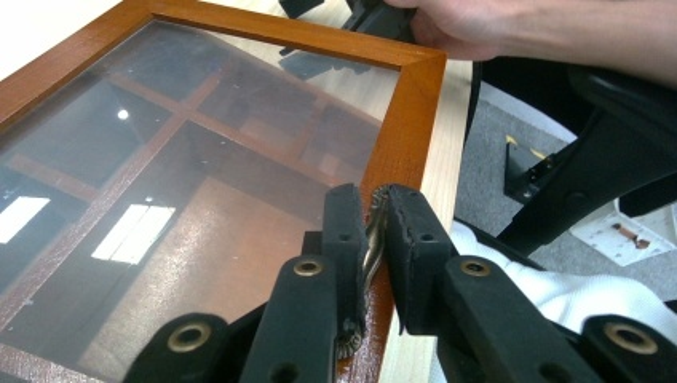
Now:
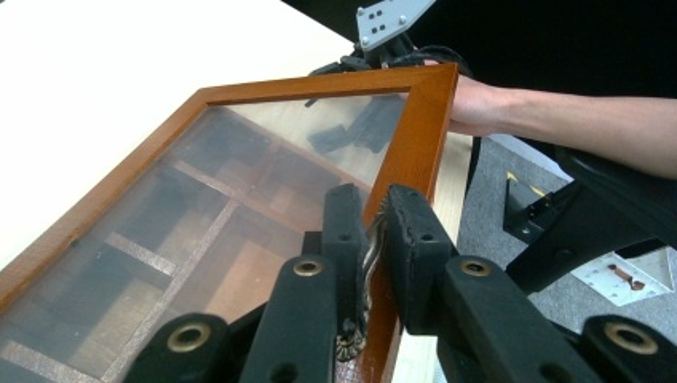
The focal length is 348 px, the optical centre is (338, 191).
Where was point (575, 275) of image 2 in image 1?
[578, 237]
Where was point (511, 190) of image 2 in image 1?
[511, 154]
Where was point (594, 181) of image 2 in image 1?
[615, 101]
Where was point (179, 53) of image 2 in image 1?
out of view
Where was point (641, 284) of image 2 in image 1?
[645, 243]
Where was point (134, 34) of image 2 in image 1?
out of view
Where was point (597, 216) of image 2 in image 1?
[617, 148]
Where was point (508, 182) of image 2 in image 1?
[508, 146]
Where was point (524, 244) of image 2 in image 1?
[526, 208]
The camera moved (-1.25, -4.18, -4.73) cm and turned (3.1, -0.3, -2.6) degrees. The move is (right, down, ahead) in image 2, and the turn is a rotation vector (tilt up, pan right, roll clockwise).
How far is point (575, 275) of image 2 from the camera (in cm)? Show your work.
In image 1: (578, 237)
Lens distortion: small
Corrected for the turn = (578, 237) rotated by (-3.1, 0.3, 2.6) degrees = (580, 268)
Parallax in y = 268 - 275 = -7 px, too small to triangulate
Depth by eye: about 138.3 cm
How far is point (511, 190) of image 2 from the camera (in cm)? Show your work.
In image 1: (511, 154)
Lens distortion: small
Corrected for the turn = (511, 154) rotated by (-3.1, 0.3, 2.6) degrees = (514, 181)
Parallax in y = 181 - 190 = -9 px, too small to triangulate
Depth by eye: about 158.5 cm
